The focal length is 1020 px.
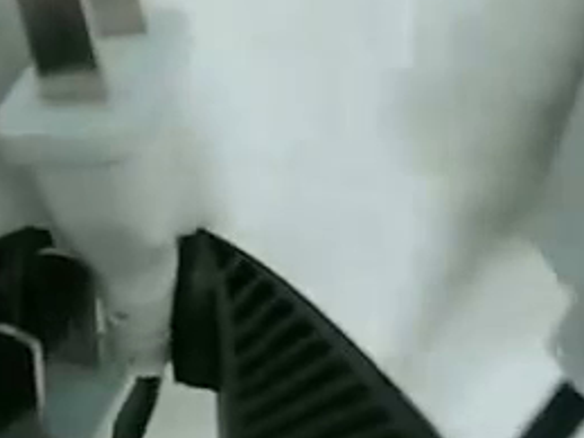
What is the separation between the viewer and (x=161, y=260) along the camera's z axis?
0.407 ft

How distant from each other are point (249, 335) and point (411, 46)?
4.5cm

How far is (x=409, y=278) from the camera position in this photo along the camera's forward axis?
153 mm

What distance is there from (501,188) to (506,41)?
0.022 m

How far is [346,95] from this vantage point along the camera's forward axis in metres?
0.136

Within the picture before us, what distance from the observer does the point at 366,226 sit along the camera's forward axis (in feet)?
0.486

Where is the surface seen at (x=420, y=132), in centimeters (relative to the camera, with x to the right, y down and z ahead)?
(1.7, -1.2, 14.0)

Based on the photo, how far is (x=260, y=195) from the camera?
14.3 centimetres

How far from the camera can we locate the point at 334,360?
0.109m

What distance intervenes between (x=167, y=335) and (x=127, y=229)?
2.0 cm

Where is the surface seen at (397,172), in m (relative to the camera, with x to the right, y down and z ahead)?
(0.014, -0.006, 0.143)

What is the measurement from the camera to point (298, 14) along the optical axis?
5.05 inches

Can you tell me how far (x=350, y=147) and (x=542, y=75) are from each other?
0.025 m

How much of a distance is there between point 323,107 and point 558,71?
29 millimetres

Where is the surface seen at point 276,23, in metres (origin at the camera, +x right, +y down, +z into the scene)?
(-0.002, -0.024, 0.129)

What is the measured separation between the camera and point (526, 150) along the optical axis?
0.143 metres

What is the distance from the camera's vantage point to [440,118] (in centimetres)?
13.9
